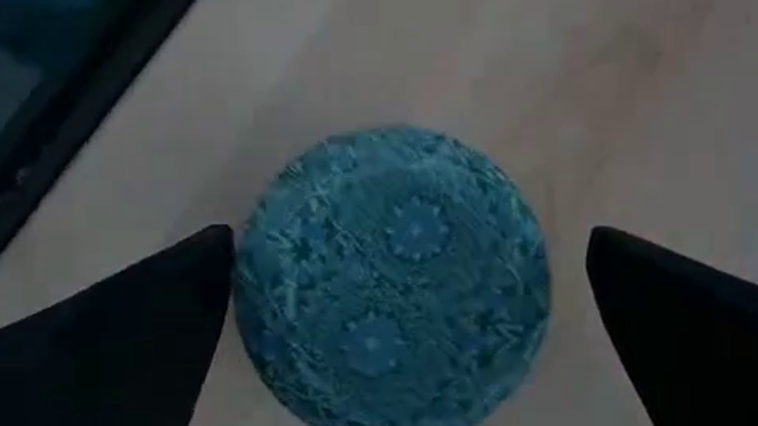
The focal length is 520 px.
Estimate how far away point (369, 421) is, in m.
0.092
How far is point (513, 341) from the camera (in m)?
0.094
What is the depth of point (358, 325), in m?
0.094
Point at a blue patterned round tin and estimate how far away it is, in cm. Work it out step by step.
Pixel: (388, 279)
Edges: (234, 302), (548, 273)
Size in pixels = sqrt((548 - 234)**2 + (302 - 273)**2) = 315 px
Real size ~ 6.0 cm
Depth = focal length * real size / size in pixels = 520 * 6.0 / 315 = 9.9 cm
